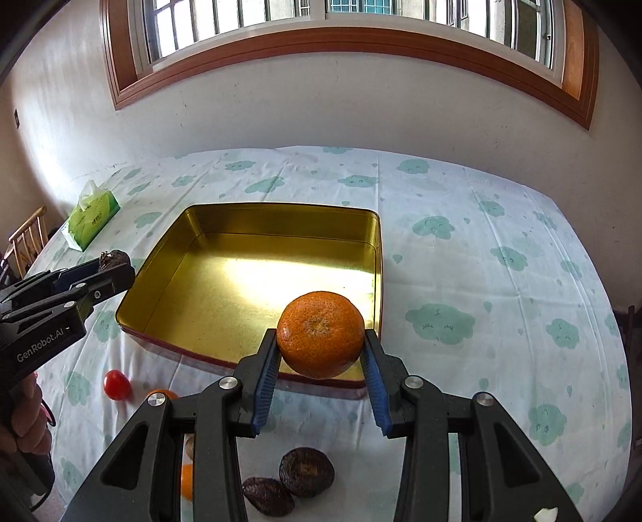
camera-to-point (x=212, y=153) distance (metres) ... 0.504
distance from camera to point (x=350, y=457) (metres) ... 0.145
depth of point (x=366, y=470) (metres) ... 0.137
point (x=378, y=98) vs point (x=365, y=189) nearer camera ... point (x=365, y=189)
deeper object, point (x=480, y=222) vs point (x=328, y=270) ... point (x=480, y=222)
